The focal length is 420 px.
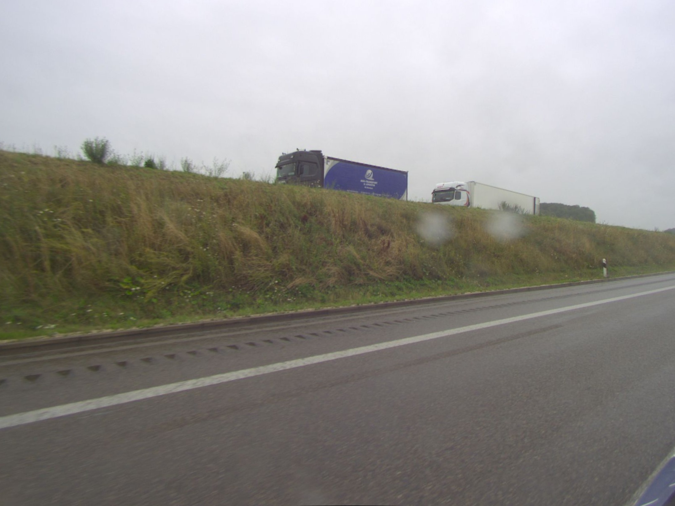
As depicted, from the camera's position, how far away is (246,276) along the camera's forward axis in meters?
12.0

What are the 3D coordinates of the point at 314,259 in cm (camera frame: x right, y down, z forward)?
(-73, 19, 1341)

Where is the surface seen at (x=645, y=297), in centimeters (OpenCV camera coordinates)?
(973, 135, 1293)

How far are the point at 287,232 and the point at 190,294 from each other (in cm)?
383

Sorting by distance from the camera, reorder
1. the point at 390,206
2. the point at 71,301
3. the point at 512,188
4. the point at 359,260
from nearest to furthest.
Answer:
1. the point at 71,301
2. the point at 359,260
3. the point at 390,206
4. the point at 512,188

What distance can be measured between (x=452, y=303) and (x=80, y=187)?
34.1 ft

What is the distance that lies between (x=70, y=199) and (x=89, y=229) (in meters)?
1.60

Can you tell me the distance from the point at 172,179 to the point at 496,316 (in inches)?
477

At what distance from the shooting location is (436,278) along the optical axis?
1722 centimetres

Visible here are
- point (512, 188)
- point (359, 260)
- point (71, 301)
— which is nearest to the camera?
point (71, 301)

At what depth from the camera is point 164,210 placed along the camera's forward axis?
11.7 metres

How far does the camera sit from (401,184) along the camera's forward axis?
3101 centimetres

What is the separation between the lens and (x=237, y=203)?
546 inches

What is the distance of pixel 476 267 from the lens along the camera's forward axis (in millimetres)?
19425

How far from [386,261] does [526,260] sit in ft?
35.5

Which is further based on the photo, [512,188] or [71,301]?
[512,188]

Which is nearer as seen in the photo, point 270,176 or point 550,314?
point 550,314

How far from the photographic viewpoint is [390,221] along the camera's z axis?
18.9 metres

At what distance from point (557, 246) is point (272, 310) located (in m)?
23.6

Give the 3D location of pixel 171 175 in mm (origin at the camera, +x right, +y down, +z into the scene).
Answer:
(-6210, -2808, 15899)

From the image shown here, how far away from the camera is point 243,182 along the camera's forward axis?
51.0 feet

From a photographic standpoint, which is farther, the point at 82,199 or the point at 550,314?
the point at 82,199

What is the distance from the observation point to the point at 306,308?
9.89 metres
